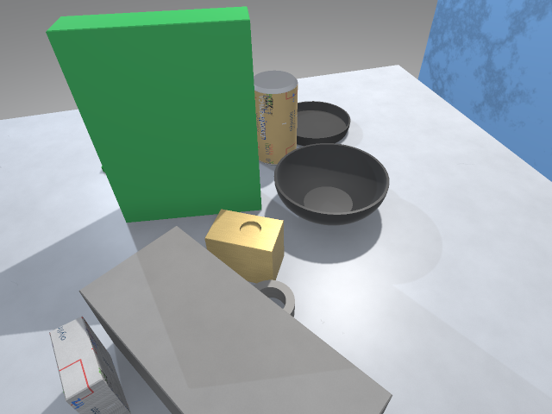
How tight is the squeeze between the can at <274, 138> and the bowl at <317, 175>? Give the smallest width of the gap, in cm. 3.3
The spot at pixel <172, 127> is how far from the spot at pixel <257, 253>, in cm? 16.0
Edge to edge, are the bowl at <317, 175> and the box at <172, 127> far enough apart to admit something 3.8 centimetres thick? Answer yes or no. no
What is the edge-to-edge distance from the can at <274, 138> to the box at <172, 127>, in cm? 5.6
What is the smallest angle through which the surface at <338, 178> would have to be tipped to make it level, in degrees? 34
